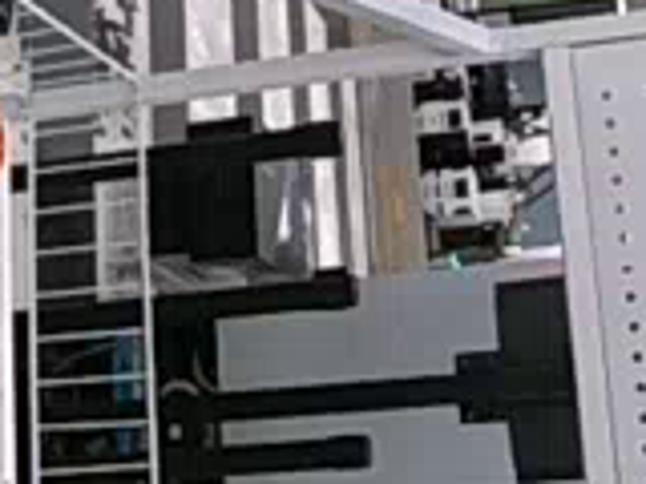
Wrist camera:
Out of the spot at x=252, y=139 and the spot at x=639, y=183, closest to the camera is the spot at x=639, y=183.
The spot at x=530, y=159 lies at roughly 8.16 m from the camera.
The estimated depth of the spot at x=345, y=369 from the camera is 2.25 m.
In this image, the spot at x=260, y=151 is behind the spot at x=498, y=385 by roughly 0.42 m.
From where the picture was taken, the spot at x=635, y=143 is about 0.46 m away.
The spot at x=345, y=369 and the spot at x=530, y=159 sit about 6.30 m from each other.
The distance of the spot at x=639, y=183 from the spot at x=635, y=143 is about 0.02 m.
